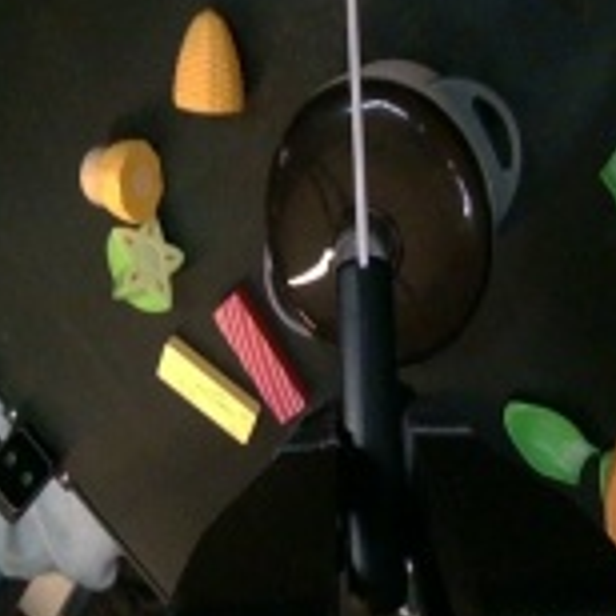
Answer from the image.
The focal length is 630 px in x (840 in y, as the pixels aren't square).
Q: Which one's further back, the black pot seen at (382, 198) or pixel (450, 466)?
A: black pot seen at (382, 198)
